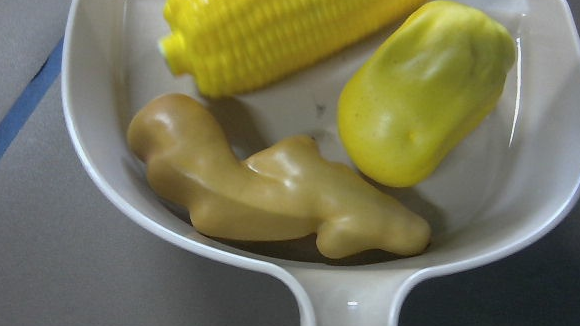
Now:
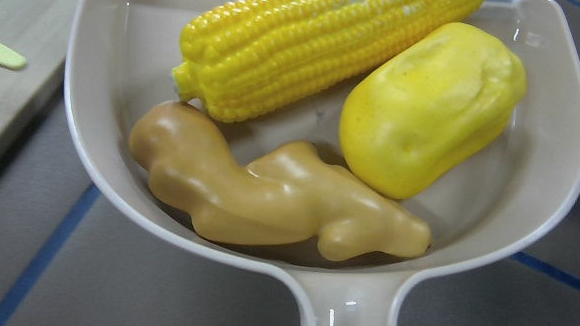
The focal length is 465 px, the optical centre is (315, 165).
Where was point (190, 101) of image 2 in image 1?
moved
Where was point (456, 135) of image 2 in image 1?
moved
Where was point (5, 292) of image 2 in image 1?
out of view
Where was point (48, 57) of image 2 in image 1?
out of view
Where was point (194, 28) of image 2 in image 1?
moved
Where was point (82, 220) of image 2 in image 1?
[37, 112]
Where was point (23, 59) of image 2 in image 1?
out of view
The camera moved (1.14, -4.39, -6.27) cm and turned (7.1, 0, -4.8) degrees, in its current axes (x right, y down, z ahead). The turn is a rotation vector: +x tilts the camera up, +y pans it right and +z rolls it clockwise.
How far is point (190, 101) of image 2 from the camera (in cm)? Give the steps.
Match in image 1: it moved, so can't triangulate
Estimated depth ≈ 21.0 cm
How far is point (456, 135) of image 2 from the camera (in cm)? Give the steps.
Match in image 1: it moved, so can't triangulate
Estimated depth ≈ 19.6 cm
